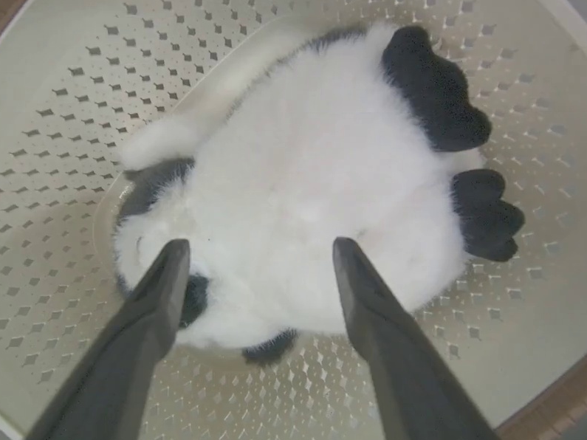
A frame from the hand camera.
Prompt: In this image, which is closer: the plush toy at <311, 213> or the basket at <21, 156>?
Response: The plush toy is closer.

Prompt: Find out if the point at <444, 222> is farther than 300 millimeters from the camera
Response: no

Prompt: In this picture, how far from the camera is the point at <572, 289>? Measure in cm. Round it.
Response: The camera is 15 centimeters from the point at <572, 289>.

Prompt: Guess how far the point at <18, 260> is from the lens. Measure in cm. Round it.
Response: It's about 20 centimeters away.

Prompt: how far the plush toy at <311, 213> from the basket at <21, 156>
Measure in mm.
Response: It's about 156 millimeters.

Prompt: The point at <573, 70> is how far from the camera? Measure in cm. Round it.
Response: 13 centimeters.

